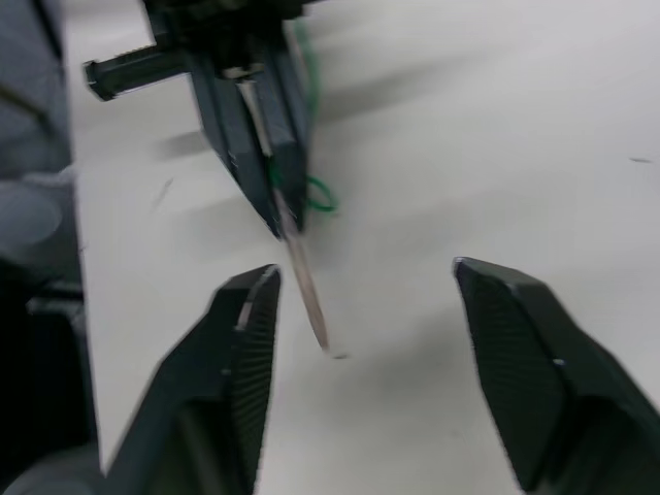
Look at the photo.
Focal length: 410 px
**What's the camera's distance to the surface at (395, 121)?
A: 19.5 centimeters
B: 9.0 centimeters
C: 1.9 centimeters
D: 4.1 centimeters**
A

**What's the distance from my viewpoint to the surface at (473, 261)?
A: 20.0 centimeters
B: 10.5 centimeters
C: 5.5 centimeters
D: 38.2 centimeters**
B

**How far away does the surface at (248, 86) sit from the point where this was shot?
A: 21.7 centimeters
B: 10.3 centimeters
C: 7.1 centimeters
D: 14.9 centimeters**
D

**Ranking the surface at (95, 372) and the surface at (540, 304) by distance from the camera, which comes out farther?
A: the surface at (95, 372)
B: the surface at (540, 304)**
A

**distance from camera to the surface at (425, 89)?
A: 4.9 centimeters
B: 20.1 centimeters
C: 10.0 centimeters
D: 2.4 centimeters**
B

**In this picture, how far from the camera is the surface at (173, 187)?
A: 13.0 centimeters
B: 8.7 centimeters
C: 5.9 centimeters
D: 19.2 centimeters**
D

